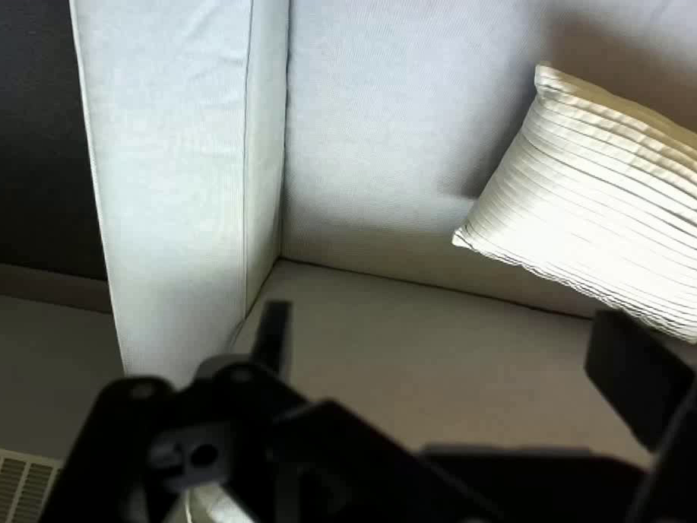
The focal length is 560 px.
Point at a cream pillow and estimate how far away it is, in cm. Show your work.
Pixel: (613, 212)
Edges: (593, 297), (667, 119)
Apparent span = sqrt((667 - 593)^2 + (297 - 119)^2) = 193 px
Physical span ≈ 24.4 cm
Depth = focal length * physical span / apparent span = 560 * 24.4 / 193 = 70.8 cm
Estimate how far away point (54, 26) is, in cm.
110.6
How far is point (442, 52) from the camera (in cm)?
71.9
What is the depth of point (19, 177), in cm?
132.8
